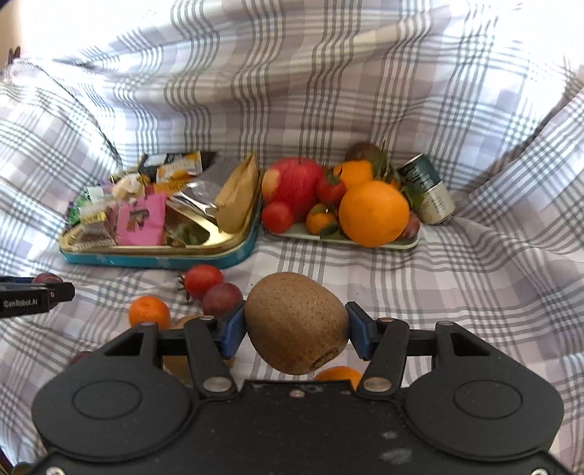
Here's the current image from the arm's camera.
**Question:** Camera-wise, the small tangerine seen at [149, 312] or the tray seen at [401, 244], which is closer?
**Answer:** the small tangerine

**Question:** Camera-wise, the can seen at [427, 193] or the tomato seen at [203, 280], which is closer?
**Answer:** the tomato

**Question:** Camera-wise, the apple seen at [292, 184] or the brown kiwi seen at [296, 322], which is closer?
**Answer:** the brown kiwi

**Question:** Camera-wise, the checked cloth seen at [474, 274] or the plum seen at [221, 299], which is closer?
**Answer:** the plum

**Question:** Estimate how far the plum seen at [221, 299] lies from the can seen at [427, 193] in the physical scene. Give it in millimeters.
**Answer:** approximately 293 mm

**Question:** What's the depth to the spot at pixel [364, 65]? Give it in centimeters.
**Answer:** approximately 29.5 cm

